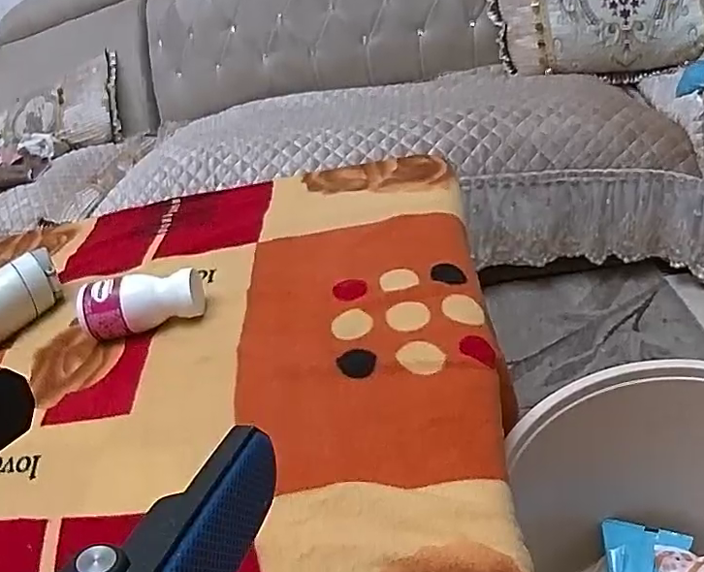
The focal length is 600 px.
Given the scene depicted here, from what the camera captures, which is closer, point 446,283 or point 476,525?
point 476,525

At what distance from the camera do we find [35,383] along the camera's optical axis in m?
0.47

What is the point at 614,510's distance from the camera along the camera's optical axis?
19.10 inches

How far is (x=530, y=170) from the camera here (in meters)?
1.16

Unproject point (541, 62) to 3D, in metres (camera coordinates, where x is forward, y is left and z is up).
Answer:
(1.453, -0.484, 0.598)

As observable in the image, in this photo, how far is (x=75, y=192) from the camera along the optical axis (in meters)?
1.45

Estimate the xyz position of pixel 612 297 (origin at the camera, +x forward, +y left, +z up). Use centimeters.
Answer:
(121.0, -56.0, -2.6)

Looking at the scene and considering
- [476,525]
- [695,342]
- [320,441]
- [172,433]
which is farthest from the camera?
[695,342]

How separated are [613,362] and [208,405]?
881 mm

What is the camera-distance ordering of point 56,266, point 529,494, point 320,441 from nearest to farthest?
1. point 320,441
2. point 529,494
3. point 56,266

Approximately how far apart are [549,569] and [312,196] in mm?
467

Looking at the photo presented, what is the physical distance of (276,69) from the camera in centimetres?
170.6

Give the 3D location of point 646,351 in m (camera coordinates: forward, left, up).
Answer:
(1.047, -0.560, -0.131)

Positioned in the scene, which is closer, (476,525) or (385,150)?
(476,525)

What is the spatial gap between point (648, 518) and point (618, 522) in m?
0.03

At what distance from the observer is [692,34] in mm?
1319

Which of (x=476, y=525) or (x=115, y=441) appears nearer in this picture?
(x=476, y=525)

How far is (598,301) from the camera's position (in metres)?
1.21

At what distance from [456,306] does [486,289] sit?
0.92 m

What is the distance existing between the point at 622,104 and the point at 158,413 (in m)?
1.17

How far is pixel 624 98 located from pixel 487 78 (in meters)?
0.42

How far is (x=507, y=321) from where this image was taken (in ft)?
4.00

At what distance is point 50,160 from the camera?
163.4 centimetres
